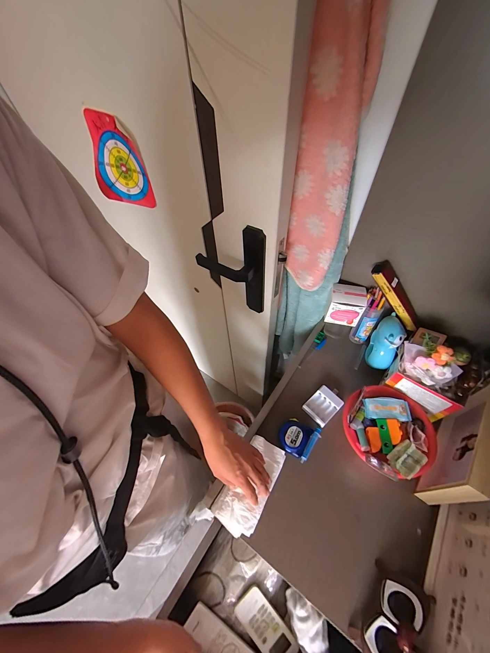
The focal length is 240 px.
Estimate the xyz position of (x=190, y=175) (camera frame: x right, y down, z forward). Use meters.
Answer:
(-0.104, -0.287, 0.466)

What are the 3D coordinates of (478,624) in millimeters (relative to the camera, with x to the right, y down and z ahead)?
(292, 372, 305)

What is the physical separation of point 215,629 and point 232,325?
63.2 centimetres

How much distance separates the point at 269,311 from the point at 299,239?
178 mm

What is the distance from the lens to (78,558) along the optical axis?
0.283 meters

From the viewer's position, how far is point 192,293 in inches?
29.84

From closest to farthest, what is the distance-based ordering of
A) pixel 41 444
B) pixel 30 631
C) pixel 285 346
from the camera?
pixel 41 444
pixel 30 631
pixel 285 346

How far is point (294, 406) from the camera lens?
578 millimetres

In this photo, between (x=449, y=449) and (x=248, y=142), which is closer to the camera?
(x=248, y=142)

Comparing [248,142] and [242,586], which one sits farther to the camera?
[242,586]

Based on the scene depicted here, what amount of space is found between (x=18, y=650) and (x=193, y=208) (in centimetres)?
65.7

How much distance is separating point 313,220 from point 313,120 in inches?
5.91

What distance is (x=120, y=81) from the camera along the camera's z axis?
1.440ft

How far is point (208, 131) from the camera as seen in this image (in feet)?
1.242

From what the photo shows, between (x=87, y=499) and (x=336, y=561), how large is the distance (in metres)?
0.430

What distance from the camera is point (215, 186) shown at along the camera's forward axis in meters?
0.443

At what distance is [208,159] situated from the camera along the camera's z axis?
1.355ft

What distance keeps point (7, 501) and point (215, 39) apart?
0.552m

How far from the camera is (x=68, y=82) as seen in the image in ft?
1.601

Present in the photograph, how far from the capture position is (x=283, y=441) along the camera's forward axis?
0.515 metres

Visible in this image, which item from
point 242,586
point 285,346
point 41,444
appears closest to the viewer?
point 41,444

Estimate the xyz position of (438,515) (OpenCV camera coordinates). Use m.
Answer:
(0.349, 0.342, 0.441)

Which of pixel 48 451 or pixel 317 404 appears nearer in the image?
pixel 48 451
